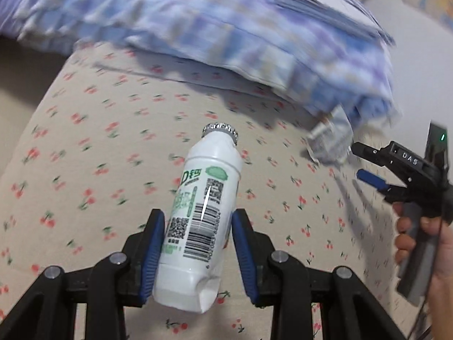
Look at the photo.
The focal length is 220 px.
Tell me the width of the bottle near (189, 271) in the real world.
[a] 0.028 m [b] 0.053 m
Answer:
[a]
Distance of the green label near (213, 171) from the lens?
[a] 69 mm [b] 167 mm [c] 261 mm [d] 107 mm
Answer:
[d]
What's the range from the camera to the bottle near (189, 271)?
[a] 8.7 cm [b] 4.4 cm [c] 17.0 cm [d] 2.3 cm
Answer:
[a]
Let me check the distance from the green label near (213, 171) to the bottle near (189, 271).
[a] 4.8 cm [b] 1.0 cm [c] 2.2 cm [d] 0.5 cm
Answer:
[a]
